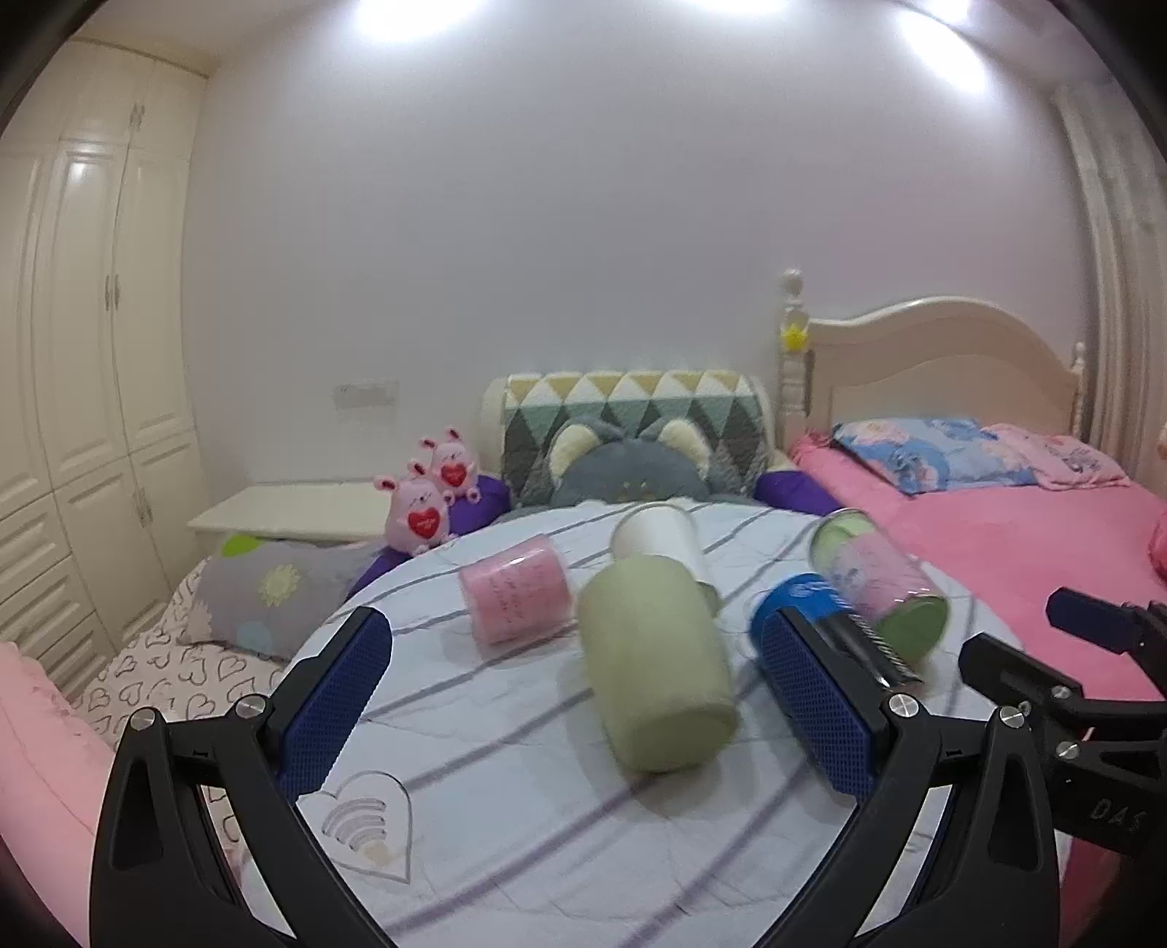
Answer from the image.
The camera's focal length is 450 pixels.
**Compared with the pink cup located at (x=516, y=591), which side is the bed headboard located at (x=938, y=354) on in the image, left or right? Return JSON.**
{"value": "right"}

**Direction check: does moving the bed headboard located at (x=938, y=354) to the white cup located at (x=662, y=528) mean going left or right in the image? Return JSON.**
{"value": "left"}

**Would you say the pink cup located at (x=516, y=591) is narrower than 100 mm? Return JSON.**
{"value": true}

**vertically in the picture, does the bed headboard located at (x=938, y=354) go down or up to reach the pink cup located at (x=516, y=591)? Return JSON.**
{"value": "down"}

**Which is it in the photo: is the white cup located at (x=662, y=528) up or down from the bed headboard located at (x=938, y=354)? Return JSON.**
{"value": "down"}

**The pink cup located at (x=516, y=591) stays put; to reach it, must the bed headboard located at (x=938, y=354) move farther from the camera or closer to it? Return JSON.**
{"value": "closer"}

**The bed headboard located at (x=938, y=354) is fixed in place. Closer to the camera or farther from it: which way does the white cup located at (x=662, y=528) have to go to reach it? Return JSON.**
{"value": "farther"}

